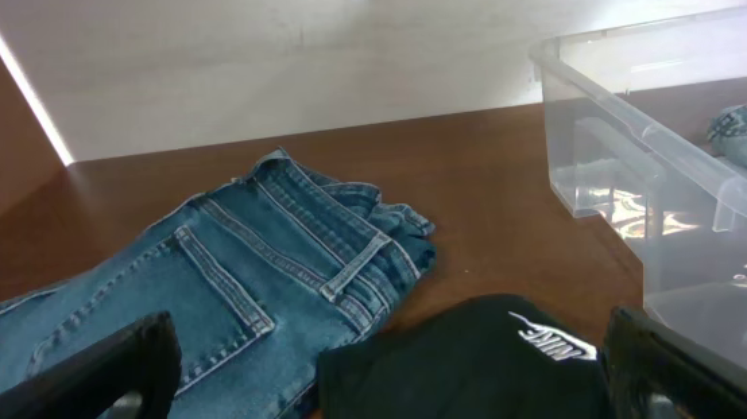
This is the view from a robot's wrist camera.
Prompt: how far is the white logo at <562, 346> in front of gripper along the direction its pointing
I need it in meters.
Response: 0.089 m.

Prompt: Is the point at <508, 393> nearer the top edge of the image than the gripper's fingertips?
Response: No.

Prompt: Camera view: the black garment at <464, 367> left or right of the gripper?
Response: Right.

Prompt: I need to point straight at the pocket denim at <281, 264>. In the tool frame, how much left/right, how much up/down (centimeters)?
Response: Left by 8.7 cm, down by 13.3 cm.

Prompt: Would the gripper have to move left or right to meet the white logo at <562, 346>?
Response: Right.

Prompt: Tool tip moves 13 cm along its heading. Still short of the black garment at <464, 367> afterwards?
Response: No.

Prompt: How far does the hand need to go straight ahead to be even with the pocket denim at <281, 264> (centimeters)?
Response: 19.8 cm.

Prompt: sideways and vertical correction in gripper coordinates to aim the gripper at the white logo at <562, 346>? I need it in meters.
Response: Right by 0.085 m, down by 0.102 m.

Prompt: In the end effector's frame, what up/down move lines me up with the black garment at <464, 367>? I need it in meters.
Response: Down by 0.119 m.

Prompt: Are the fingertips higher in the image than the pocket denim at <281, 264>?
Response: No.

